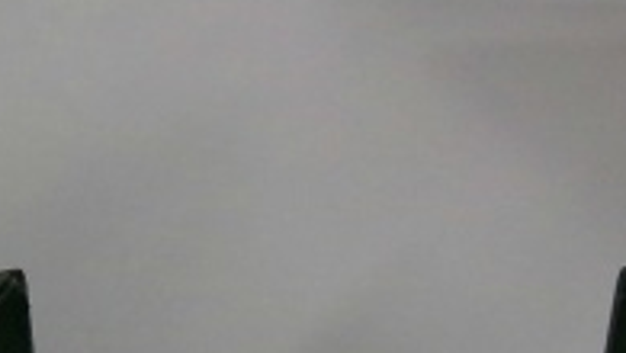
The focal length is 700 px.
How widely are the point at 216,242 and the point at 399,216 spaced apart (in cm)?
4.9

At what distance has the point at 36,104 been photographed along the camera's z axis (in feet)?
0.649

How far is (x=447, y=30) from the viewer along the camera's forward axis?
0.236 m

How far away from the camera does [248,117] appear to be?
0.203 metres

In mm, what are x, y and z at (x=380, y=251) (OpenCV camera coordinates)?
(17, 19, 179)

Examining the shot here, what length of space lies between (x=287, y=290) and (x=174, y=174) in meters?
0.046

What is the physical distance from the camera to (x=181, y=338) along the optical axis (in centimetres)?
15.7

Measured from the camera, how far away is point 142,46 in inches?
8.54

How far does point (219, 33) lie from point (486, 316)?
4.70 inches

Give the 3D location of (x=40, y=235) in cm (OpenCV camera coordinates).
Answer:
(-6.9, 1.5, 17.0)

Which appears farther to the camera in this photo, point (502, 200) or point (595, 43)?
point (595, 43)

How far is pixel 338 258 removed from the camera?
0.176 meters

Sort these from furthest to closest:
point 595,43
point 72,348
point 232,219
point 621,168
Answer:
point 595,43 > point 621,168 > point 232,219 > point 72,348

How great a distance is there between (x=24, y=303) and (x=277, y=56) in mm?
146

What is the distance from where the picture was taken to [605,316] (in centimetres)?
17.4

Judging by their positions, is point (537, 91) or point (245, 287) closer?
point (245, 287)

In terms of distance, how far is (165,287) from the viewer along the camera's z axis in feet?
0.543

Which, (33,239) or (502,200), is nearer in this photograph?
(33,239)

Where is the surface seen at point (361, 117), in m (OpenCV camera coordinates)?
(0.013, -0.017, 0.208)

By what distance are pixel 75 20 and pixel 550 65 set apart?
150mm

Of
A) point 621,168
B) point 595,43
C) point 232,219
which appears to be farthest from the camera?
point 595,43

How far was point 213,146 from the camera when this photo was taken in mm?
195

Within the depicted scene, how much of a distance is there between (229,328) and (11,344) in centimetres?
8.2
